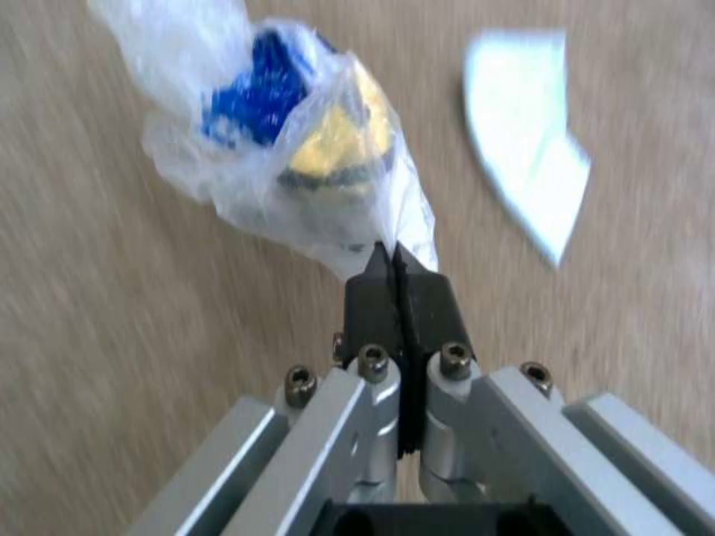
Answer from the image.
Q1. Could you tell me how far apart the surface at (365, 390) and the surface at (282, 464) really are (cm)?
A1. roughly 2.3 centimeters

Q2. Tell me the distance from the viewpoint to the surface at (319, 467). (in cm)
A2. Roughly 6.4 centimeters from the viewpoint.

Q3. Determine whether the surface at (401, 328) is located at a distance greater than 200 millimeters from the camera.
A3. Nope.

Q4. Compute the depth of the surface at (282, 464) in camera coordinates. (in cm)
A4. Around 6.5 centimeters.

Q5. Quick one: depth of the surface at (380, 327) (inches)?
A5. It's 4.1 inches away.

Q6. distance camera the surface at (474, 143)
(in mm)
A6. Around 245 millimeters.

